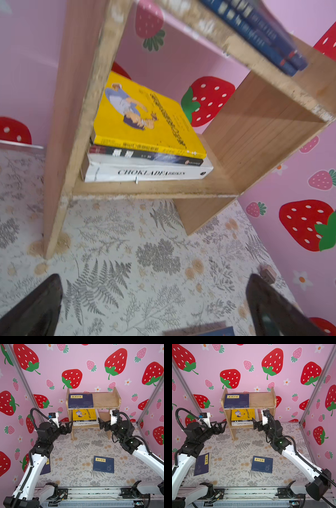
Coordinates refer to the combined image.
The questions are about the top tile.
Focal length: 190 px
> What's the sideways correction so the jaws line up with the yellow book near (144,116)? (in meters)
left: 0.014 m
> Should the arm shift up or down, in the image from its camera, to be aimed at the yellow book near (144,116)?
up
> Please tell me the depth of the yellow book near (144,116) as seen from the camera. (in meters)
0.306 m
